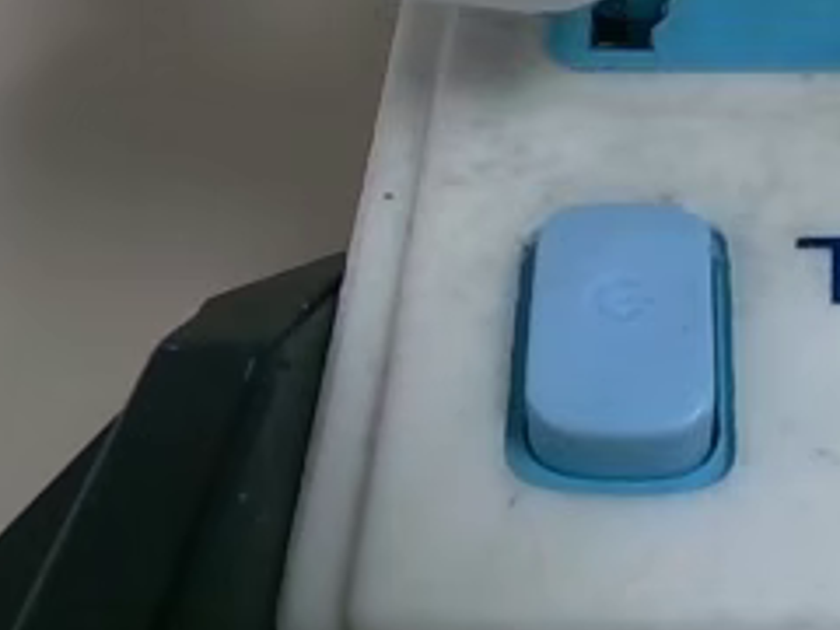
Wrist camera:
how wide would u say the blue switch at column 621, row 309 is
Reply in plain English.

1.2 centimeters

